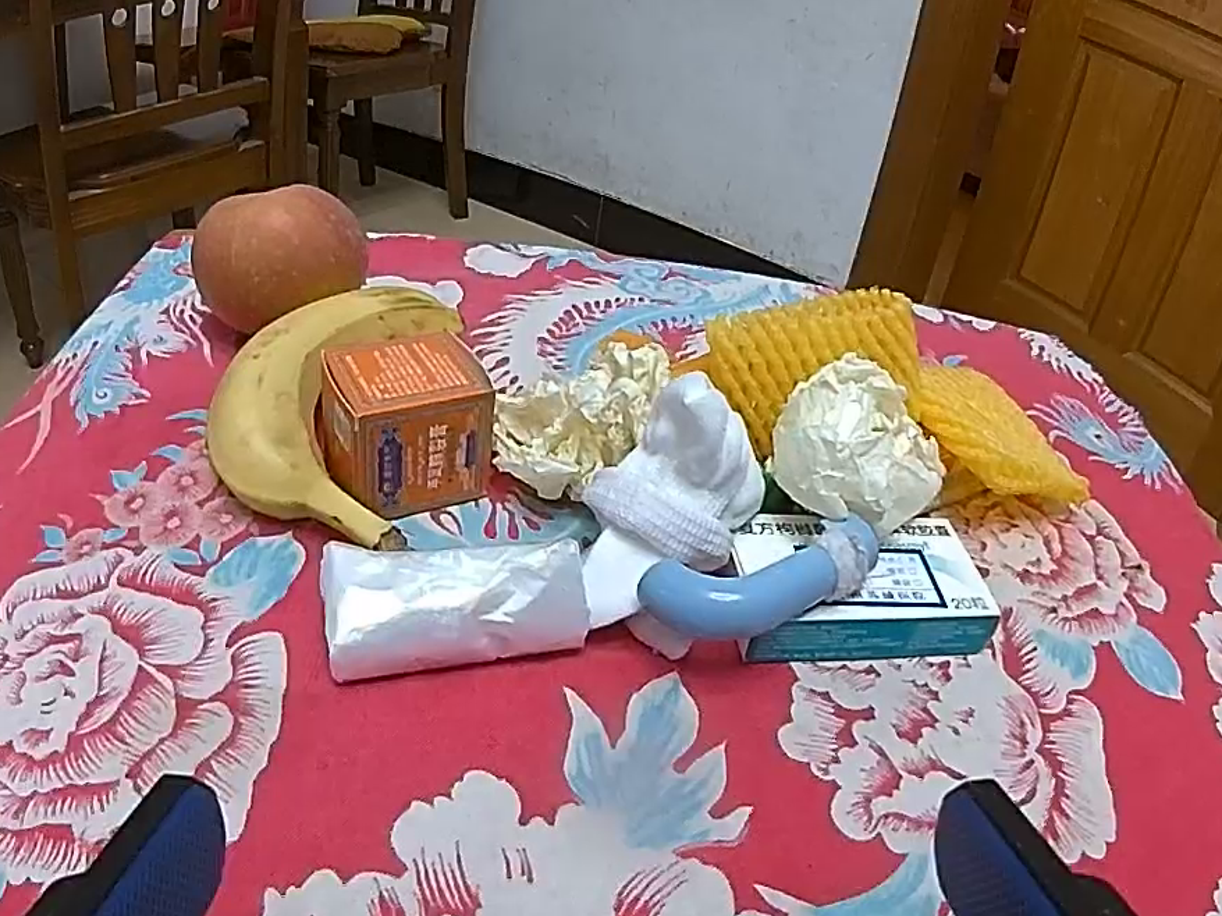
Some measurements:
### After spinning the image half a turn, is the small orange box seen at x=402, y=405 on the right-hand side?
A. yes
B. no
A

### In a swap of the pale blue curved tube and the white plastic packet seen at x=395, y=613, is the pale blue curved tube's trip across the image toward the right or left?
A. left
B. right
A

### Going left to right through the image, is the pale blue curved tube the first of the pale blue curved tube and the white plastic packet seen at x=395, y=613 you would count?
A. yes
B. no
B

